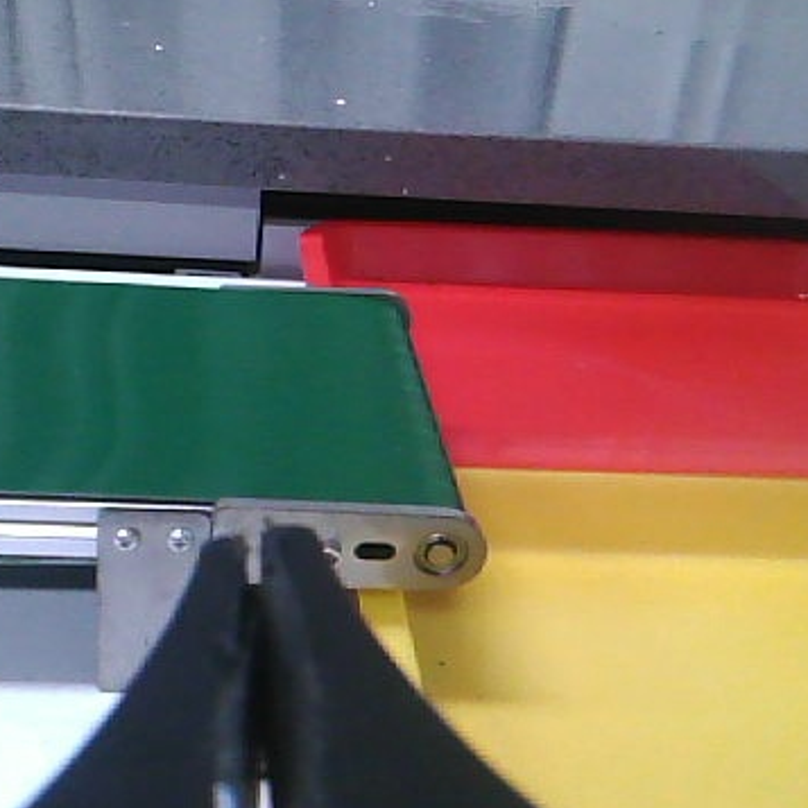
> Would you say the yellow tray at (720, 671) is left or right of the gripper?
Right.
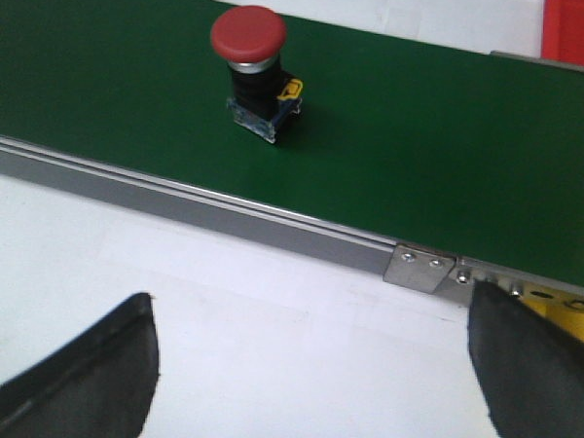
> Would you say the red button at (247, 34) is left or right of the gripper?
Left.
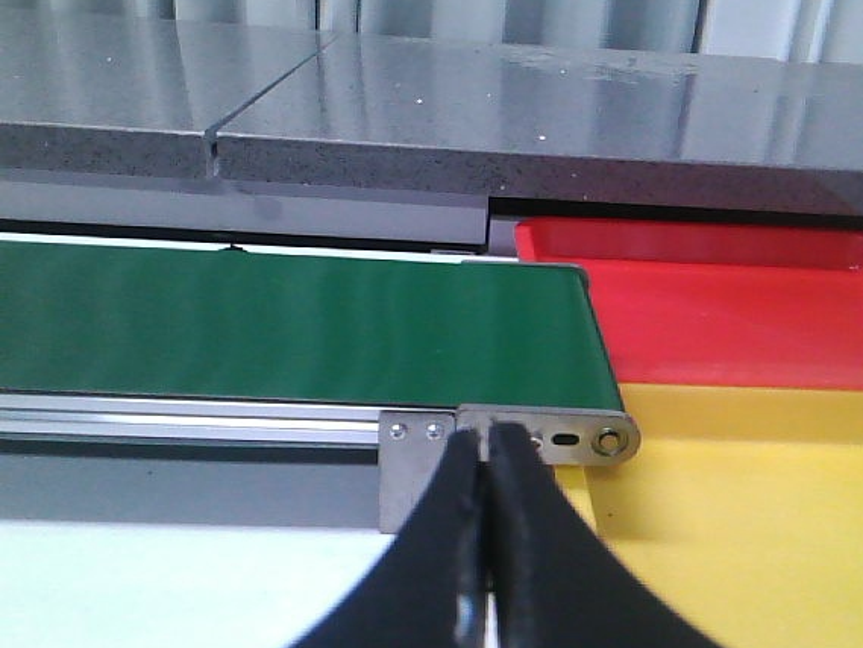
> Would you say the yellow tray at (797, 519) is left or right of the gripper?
Right.
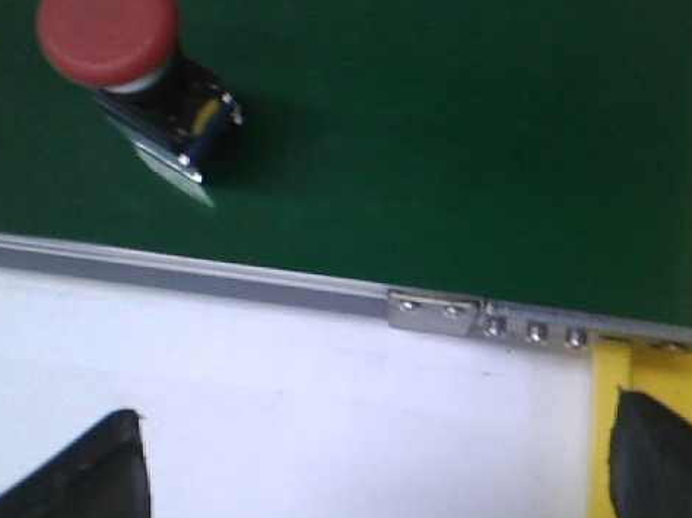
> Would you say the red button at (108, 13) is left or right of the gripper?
Left.
